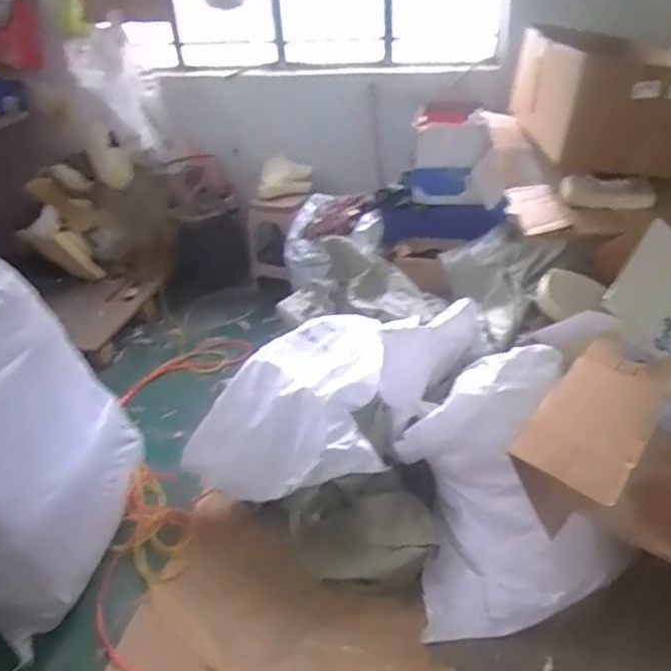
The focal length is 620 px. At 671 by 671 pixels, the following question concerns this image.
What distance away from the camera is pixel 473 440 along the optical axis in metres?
1.471

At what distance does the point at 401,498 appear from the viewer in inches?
63.71

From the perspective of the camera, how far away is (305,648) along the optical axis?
1446mm

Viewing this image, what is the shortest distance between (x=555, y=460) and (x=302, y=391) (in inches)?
30.67

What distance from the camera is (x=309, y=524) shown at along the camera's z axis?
1661mm

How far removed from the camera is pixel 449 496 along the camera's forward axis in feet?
5.249

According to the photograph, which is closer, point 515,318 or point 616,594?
point 616,594

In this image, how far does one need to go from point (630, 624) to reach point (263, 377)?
115.9 cm

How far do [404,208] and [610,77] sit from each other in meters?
0.901

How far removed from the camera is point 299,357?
79.69 inches

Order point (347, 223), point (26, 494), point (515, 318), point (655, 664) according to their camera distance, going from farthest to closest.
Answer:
point (347, 223), point (515, 318), point (26, 494), point (655, 664)

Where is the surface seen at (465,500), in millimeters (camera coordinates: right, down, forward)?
(338, 429, 1561)

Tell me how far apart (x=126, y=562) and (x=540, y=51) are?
86.68 inches

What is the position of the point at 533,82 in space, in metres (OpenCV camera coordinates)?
(0.728, -0.921, 2.280)

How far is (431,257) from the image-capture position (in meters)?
2.517

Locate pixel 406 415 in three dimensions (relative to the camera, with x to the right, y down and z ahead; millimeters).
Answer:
(208, 234, 1762)

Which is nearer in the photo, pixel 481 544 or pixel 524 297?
pixel 481 544

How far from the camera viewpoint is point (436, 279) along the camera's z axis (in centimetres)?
240.1

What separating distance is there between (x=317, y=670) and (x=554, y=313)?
1219mm

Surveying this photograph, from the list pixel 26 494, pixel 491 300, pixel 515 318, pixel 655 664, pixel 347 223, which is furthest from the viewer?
pixel 347 223

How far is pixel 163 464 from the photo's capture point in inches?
86.15

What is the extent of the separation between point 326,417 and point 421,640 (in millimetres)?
617
